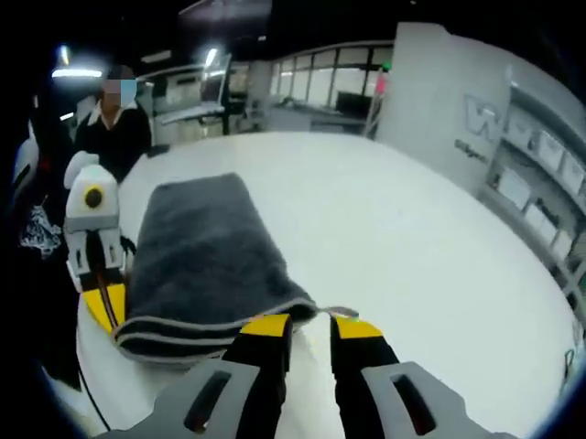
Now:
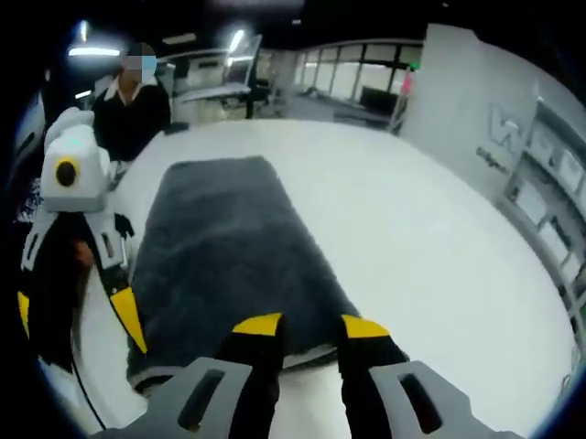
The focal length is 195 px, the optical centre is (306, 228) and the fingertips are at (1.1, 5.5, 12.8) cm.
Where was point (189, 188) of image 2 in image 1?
[172, 208]
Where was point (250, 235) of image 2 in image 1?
[220, 241]
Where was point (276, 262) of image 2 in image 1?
[240, 262]
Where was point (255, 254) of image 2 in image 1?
[224, 257]
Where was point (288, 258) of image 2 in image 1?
[251, 259]
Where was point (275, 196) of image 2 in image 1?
[244, 208]
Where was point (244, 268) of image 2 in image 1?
[218, 269]
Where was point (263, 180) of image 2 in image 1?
[235, 195]
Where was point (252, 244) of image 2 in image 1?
[221, 249]
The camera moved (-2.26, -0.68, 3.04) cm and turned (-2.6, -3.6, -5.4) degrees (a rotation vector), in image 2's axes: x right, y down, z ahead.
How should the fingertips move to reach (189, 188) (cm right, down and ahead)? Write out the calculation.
In image 1: (172, 208)
Lens distortion: too large to triangulate
Estimated depth: about 23.1 cm
Right of the camera: about -16.1 cm
Down from the camera: about -5.5 cm
Offset = (right, down, depth) - fingertips = (-16.1, -5.5, 23.1) - (1.1, 5.5, 12.8) = (-17.2, -11.0, 10.3) cm
Would closing now pinch that exact spot? no
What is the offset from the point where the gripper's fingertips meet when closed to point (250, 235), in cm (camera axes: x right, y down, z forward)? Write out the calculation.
In image 1: (220, 241)
Lens distortion: too large to triangulate
Estimated depth: about 17.6 cm
Right of the camera: about -5.2 cm
Down from the camera: about 0.7 cm
Offset = (right, down, depth) - fingertips = (-5.2, 0.7, 17.6) - (1.1, 5.5, 12.8) = (-6.3, -4.8, 4.8) cm
Would closing now pinch that exact spot? no
